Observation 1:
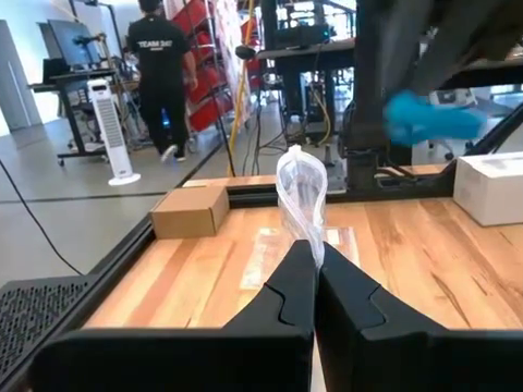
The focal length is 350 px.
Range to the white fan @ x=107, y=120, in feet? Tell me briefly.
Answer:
The depth is 10.6 feet.
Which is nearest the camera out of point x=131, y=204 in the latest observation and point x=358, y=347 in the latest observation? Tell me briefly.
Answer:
Point x=358, y=347 in the latest observation is nearer.
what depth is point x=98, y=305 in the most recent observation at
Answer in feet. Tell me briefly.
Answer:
1.5 feet, roughly.
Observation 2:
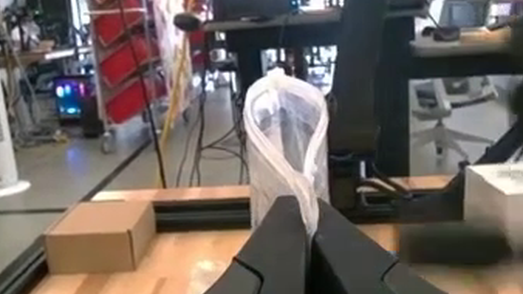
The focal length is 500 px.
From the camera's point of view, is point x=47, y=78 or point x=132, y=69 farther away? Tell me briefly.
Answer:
The more distant is point x=47, y=78.
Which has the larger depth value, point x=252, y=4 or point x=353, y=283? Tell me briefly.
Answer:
Point x=252, y=4, it's more distant.
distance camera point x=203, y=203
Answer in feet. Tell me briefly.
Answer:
The camera is 2.4 feet from point x=203, y=203.
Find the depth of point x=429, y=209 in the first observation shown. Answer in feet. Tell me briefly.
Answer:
Roughly 1.9 feet from the viewpoint.
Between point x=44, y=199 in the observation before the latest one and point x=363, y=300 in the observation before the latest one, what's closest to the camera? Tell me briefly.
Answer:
Point x=363, y=300 in the observation before the latest one is nearer the lens.
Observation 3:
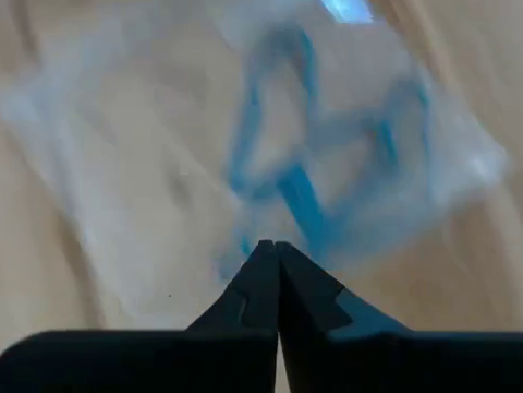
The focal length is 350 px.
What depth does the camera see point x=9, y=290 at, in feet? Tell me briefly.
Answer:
Depth: 0.5 feet.
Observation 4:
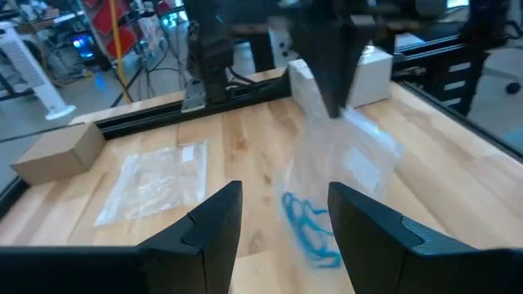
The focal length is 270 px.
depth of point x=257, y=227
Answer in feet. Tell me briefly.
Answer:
The camera is 1.0 feet from point x=257, y=227.
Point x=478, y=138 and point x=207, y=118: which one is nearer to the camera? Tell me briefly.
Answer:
It looks like point x=478, y=138 is nearer.
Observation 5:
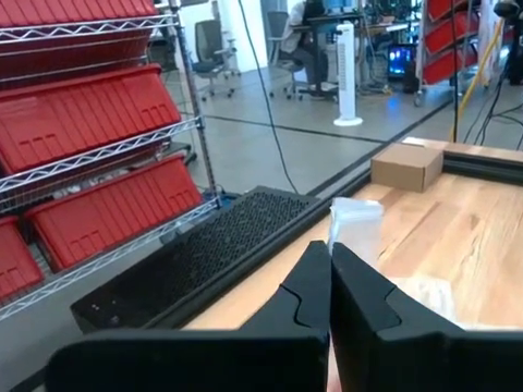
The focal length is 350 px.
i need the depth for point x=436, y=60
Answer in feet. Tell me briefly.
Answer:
Looks like 11.0 feet.
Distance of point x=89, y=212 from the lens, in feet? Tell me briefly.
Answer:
Depth: 3.9 feet.
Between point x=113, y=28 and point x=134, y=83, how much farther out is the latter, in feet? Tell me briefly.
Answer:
Looks like 0.5 feet.
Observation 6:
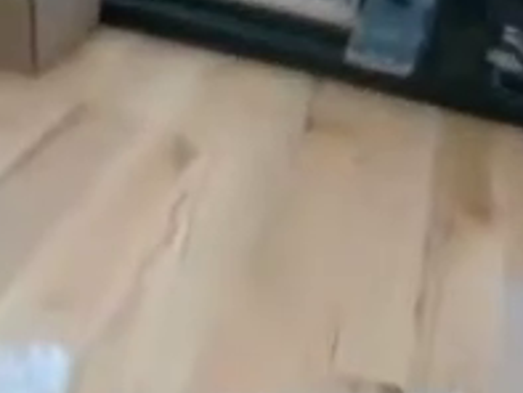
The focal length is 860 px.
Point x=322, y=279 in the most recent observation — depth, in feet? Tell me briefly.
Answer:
Depth: 1.5 feet.
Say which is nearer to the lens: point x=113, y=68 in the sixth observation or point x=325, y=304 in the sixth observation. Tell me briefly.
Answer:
The nearer one is point x=325, y=304 in the sixth observation.
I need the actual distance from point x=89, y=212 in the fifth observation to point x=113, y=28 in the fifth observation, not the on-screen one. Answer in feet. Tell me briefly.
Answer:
About 1.9 feet apart.
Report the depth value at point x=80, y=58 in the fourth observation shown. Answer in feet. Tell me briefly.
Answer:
13.0 feet from the camera.
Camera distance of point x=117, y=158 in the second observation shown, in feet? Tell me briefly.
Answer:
That's 12.6 feet.
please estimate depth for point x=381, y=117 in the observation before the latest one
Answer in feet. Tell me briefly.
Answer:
Close to 11.9 feet.
